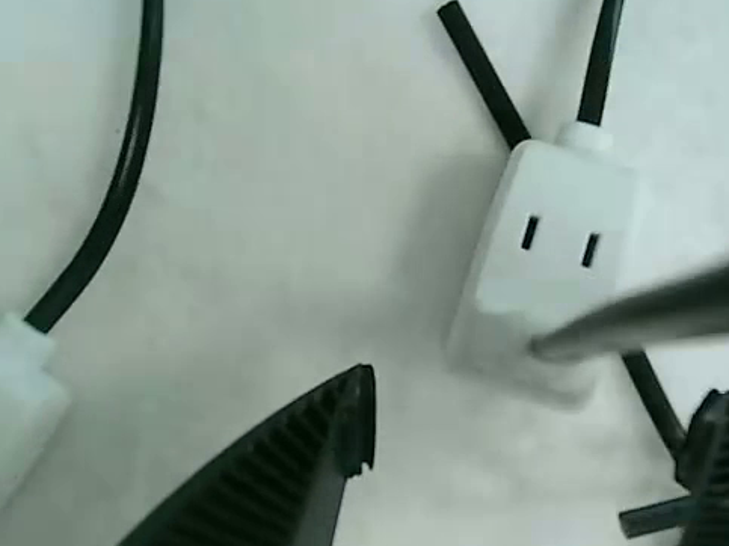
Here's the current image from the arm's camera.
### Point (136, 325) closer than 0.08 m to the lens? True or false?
false

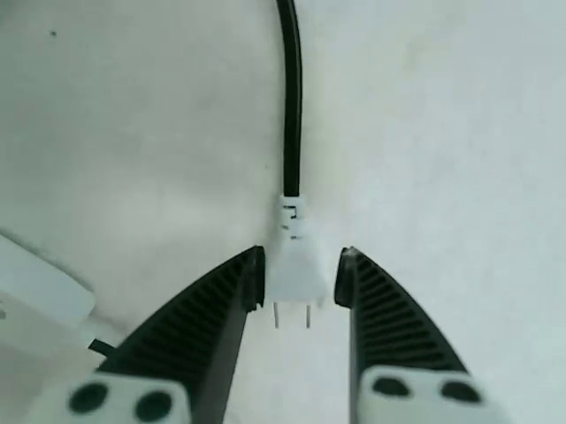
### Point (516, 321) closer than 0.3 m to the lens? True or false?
true

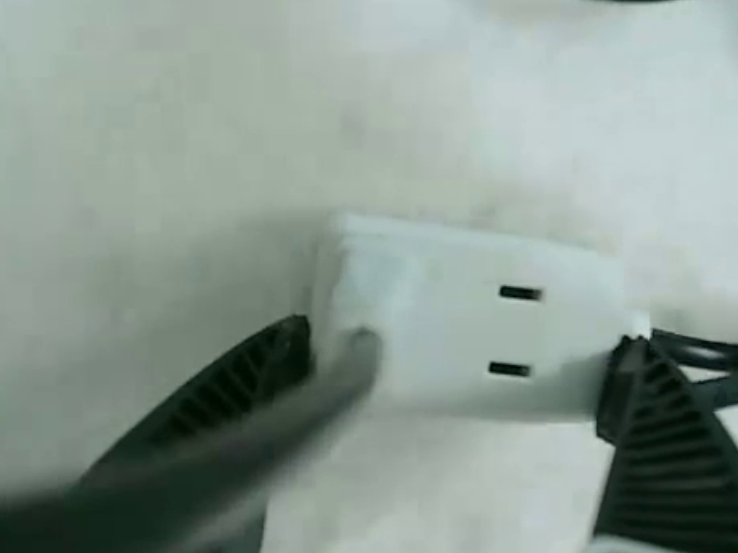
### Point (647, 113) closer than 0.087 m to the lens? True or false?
false

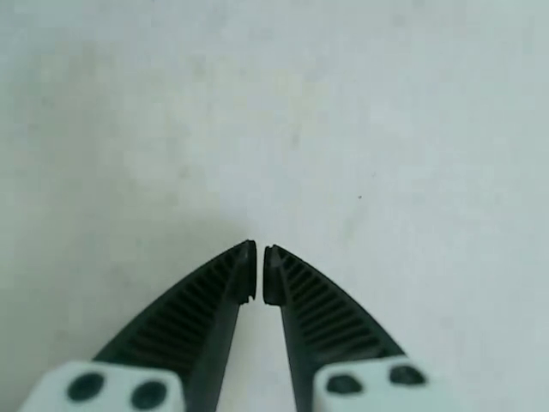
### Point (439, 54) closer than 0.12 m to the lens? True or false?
false

